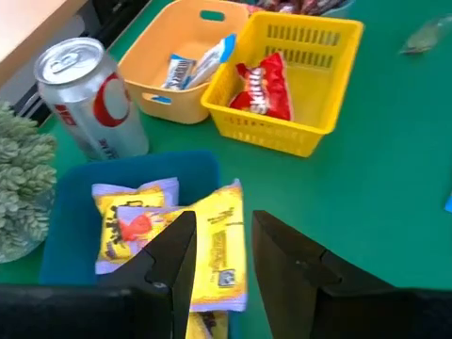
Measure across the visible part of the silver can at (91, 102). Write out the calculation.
Actual size ≈ 5.7 cm
Edge pixels: (59, 117), (125, 87)
Apparent size = √((125 − 59)² + (117 − 87)²) = 72 px
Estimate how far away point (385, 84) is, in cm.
32.5
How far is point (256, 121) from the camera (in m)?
0.26
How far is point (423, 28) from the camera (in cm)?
34.7
